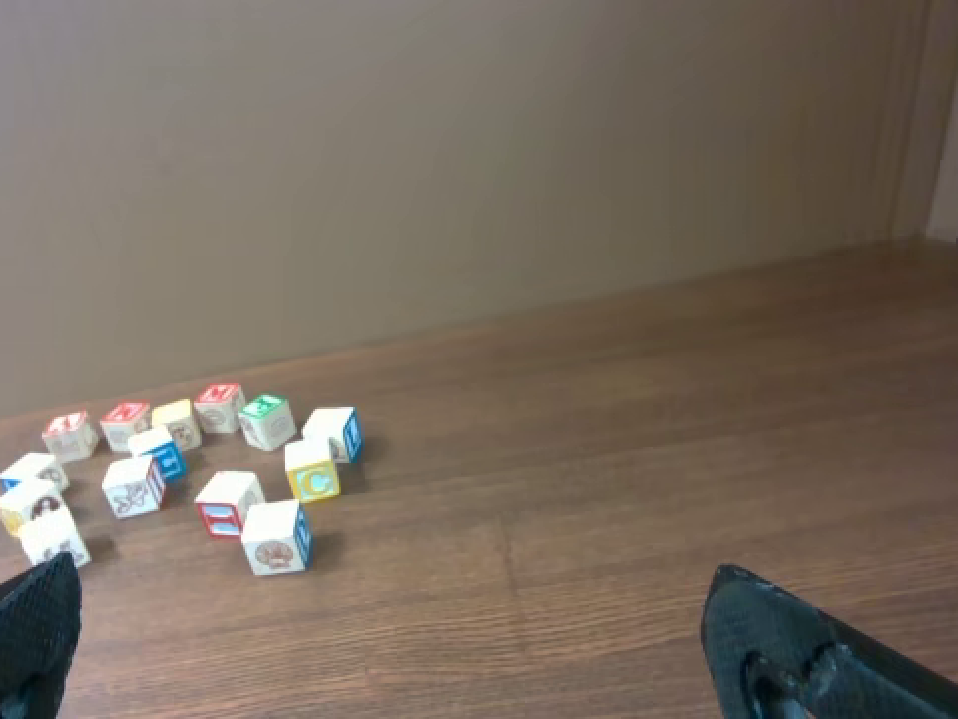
What's the pale cube near <132, 486>'s width?
3.7 cm.

Tell me the distance from the viewpoint to the pale cube near <132, 486>.
44.9 cm.

